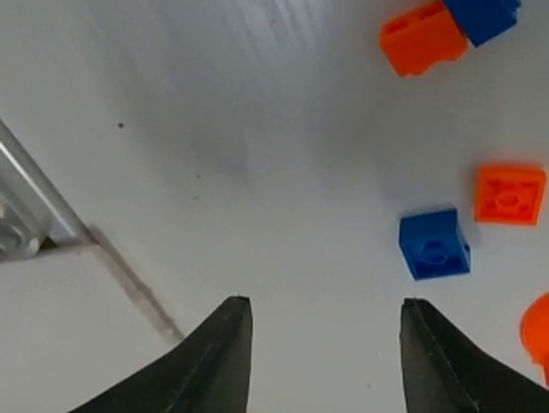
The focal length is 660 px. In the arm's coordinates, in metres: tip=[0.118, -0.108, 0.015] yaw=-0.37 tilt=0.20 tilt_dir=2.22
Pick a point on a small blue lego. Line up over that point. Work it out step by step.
Small blue lego: at (435, 248)
Going straight down, the gripper lands at: (347, 202)
Gap right in the image ≈ 0.025 m
Gap up in the image ≈ -0.005 m
Image right, in the arm's axes = (cos(yaw), sin(yaw)) = (cos(-0.37), sin(-0.37)) = (0.932, -0.362)
Image up, in the arm's axes = (-sin(yaw), cos(yaw)) = (0.362, 0.932)
Move = gap right × image right + gap up × image up = 0.025 × (0.932, -0.362) + (-0.005) × (0.362, 0.932) = (0.021, -0.014) m
New position = tip + move = (0.118, -0.108) + (0.021, -0.014) = (0.139, -0.122) m
Distance to move = √(0.021² + (-0.014)²) = 0.025 m
Lined up before moving (within 0.02 m)? 0.025 ≥ 0.02, so no
